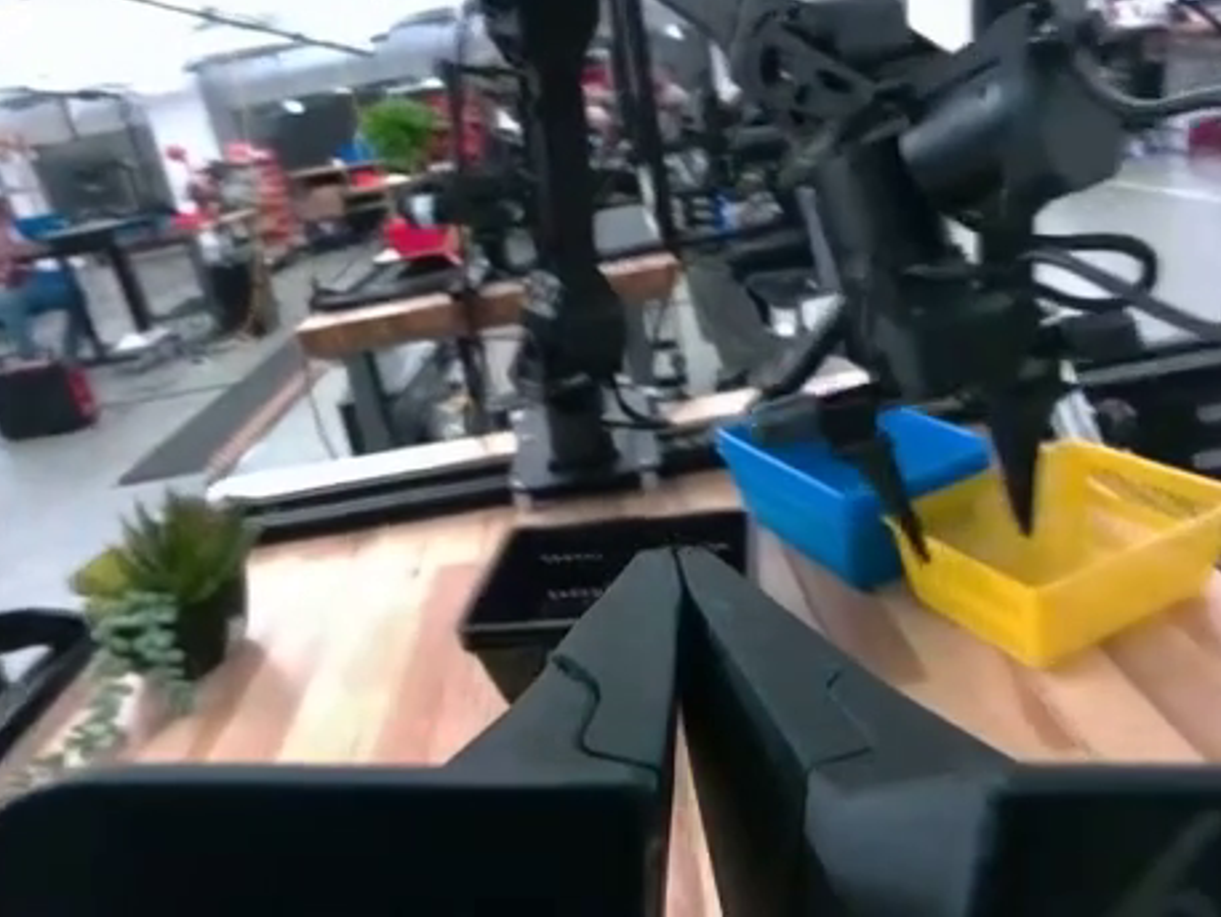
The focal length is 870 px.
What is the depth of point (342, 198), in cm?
480.5
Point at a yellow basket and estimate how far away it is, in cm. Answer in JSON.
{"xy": [1043, 593], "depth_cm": 41.9}
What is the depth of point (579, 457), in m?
0.735
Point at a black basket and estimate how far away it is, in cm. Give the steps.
Pixel: (558, 566)
Edge pixels: (462, 643), (707, 512)
Size in pixels = √((707 − 462)² + (643 − 512)²) = 278 px
Real size ≈ 16.3 cm
Depth = focal length × real size / size in pixels = 870 × 16.3 / 278 = 51.0 cm
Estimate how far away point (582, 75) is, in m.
0.618
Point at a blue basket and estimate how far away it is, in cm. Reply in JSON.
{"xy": [806, 491], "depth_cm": 52.7}
